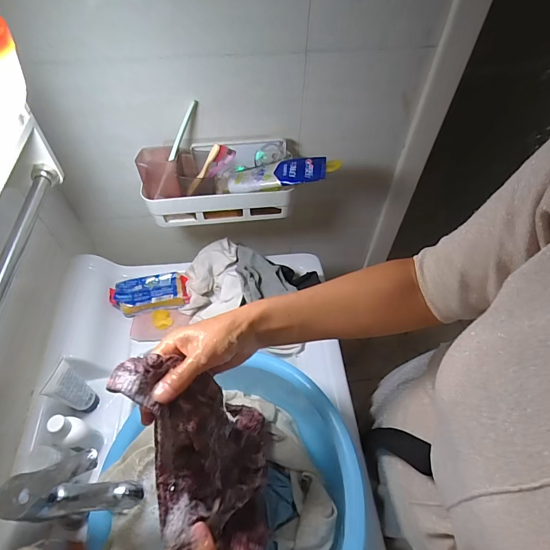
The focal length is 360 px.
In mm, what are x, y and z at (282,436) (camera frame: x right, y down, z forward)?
(10, 242, 542)

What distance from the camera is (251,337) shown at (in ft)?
1.240

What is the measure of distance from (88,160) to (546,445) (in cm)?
69.8

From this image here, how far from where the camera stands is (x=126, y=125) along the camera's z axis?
1.929 ft

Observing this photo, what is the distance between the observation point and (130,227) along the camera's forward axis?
75.7 centimetres

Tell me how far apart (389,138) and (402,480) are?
2.002 feet

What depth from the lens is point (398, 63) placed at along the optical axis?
0.592 m

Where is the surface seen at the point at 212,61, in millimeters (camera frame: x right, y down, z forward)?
(-91, -311, 524)

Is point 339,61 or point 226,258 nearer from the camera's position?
point 339,61

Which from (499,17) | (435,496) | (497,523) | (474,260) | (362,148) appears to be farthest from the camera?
(362,148)

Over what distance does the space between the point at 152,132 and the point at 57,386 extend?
422 mm

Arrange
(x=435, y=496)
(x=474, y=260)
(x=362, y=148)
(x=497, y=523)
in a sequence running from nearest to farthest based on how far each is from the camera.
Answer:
1. (x=497, y=523)
2. (x=474, y=260)
3. (x=435, y=496)
4. (x=362, y=148)

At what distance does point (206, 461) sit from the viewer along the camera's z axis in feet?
1.163

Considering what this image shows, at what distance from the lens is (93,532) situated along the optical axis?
488 millimetres

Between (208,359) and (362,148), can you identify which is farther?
(362,148)

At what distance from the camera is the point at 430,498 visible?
39.0 cm

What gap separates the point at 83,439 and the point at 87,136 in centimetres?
46.7

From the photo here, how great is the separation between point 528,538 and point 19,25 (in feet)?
2.343

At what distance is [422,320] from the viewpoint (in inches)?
15.87

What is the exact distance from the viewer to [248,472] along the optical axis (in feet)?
1.443

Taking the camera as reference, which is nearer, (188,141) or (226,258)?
(188,141)

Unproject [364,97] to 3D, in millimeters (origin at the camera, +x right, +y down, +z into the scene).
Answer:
(159, -317, 646)

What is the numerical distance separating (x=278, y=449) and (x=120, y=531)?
0.762ft
